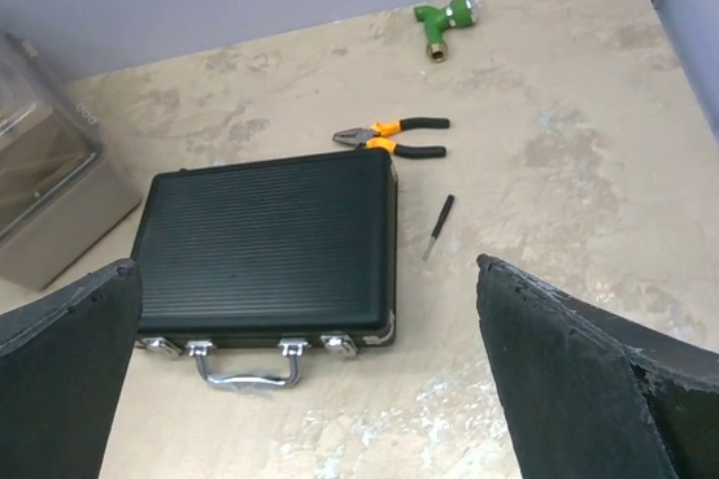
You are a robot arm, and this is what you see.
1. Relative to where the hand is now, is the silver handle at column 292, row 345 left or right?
left
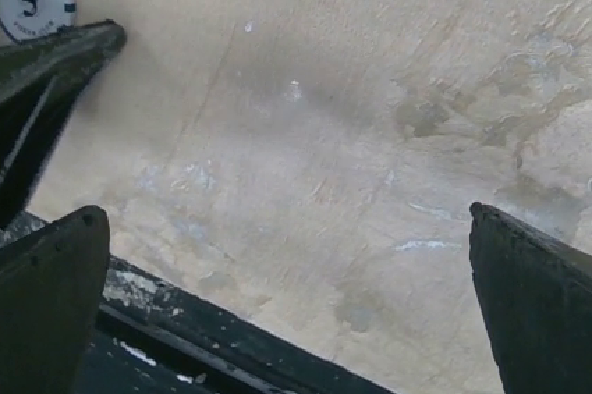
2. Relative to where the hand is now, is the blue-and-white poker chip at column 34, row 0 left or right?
left
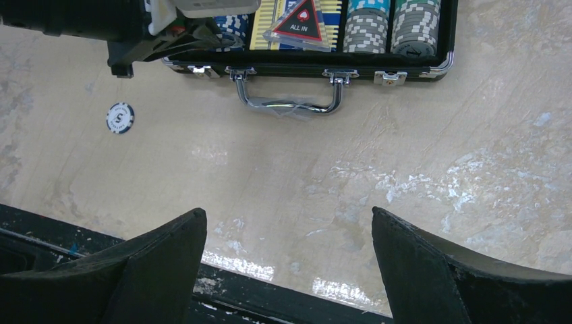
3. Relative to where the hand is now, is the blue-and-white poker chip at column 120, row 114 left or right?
left
